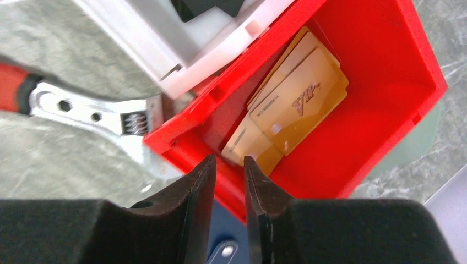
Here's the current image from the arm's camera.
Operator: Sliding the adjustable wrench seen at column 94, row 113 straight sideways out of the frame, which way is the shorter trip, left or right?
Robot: Left.
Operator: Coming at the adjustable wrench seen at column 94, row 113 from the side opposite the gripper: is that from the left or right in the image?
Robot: Left.
